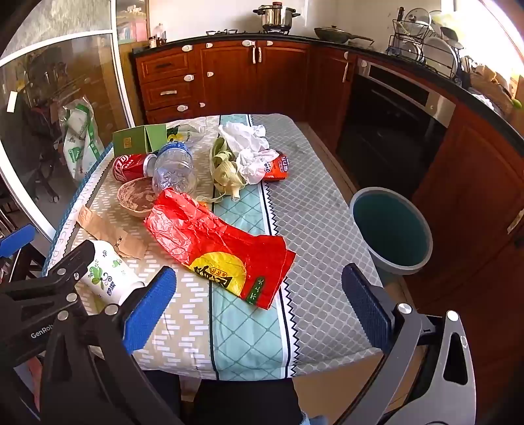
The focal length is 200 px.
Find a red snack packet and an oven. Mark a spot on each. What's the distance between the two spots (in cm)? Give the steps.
Red snack packet: pixel (278, 167), depth ~ 34.4 cm
Oven: pixel (393, 131), depth ~ 62.3 cm
Offset in the image plane ~ 55.5 cm
Depth offset = 62.3 - 34.4 = 27.9 cm
Straight-line distance = sqrt(offset in the image plane**2 + depth offset**2) = sqrt(55.5**2 + 27.9**2) = 62.1 cm
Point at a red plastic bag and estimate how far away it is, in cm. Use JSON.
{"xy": [223, 248], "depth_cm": 25.7}
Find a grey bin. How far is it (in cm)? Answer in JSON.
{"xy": [391, 230], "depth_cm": 48.2}
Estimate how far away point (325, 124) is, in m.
1.195
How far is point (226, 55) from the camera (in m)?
1.016
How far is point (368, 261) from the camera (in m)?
0.256
